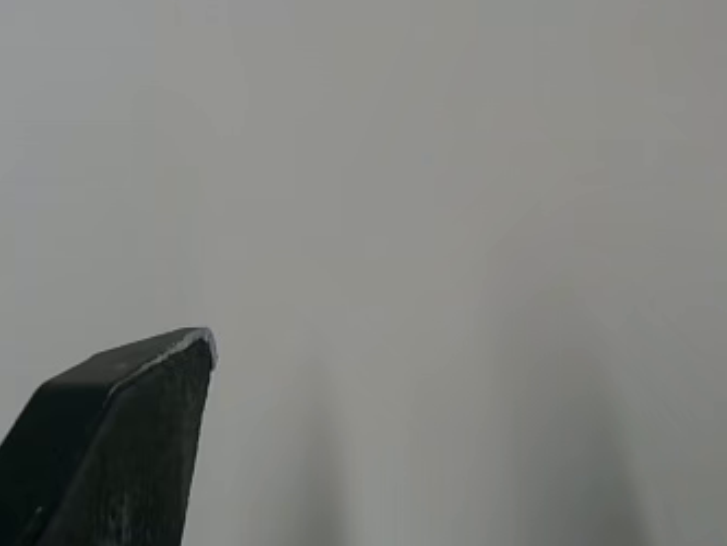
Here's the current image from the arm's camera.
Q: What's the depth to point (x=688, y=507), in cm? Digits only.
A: 12.9
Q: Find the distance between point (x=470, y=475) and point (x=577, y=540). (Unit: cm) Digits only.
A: 1.9
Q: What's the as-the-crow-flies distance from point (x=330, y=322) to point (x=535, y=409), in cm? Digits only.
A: 3.9
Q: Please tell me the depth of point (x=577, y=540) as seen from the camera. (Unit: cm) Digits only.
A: 12.9
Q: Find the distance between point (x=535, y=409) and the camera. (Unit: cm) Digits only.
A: 13.9
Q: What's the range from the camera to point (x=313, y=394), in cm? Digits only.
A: 14.6
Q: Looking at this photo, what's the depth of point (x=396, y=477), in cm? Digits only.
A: 13.8
